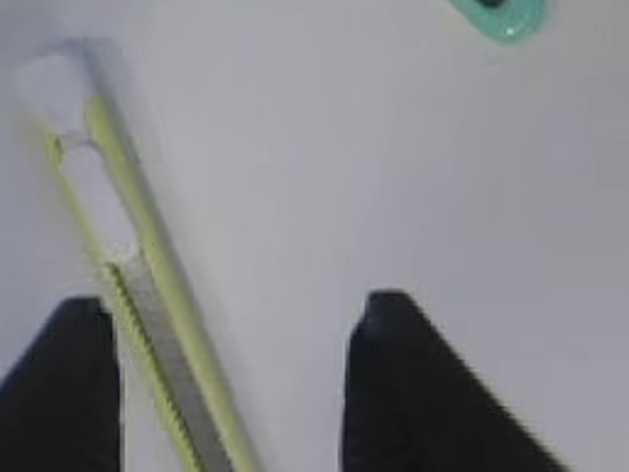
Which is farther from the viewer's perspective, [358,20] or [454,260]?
[454,260]

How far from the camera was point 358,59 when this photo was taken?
0.840 feet

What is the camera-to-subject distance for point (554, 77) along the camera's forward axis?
0.26m

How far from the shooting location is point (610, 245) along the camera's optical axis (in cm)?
27.7

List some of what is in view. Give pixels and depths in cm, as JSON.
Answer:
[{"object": "yellow knife", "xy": [140, 297], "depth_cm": 26.4}]

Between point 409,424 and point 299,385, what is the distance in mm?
190

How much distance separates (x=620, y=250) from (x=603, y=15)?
0.05m

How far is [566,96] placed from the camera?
263 millimetres

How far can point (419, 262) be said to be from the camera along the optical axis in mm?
274

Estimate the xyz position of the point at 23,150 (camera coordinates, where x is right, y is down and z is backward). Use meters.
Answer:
(-0.063, -0.018, -0.257)

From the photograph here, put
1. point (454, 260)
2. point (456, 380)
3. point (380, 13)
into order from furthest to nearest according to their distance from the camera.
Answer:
point (454, 260), point (380, 13), point (456, 380)

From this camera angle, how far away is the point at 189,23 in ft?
0.82

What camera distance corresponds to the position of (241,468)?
0.921ft

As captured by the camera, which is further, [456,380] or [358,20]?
[358,20]

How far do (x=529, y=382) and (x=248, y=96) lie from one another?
0.308 ft

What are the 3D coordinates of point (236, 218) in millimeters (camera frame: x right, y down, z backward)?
(-17, -4, -267)

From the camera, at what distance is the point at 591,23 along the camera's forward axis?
0.26m

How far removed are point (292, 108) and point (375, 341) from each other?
15.6 centimetres
